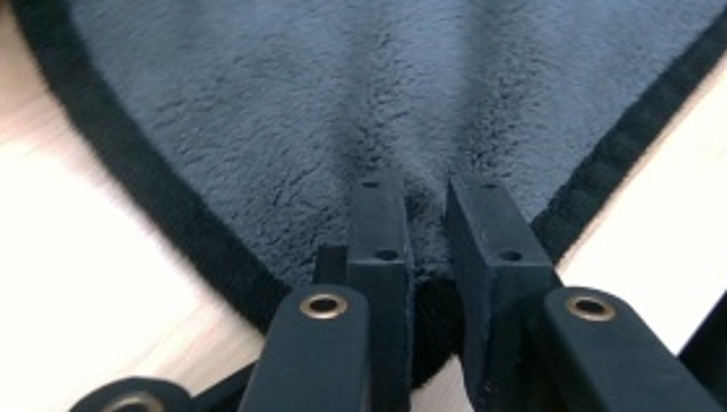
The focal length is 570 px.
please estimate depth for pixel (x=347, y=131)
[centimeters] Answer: 12.2 centimeters, roughly.
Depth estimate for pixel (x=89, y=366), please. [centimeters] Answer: It's roughly 12.2 centimeters from the lens.
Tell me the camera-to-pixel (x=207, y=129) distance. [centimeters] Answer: Roughly 11.8 centimeters.
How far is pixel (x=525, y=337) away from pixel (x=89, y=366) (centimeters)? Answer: Somewhere around 9.4 centimeters.
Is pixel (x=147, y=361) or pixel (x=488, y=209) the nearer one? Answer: It's pixel (x=488, y=209).
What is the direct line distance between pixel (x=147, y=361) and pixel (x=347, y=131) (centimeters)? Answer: Close to 6.0 centimeters.
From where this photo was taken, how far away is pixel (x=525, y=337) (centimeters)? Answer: 7.6 centimeters or so.
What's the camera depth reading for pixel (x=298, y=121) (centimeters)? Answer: It's about 12.2 centimeters away.
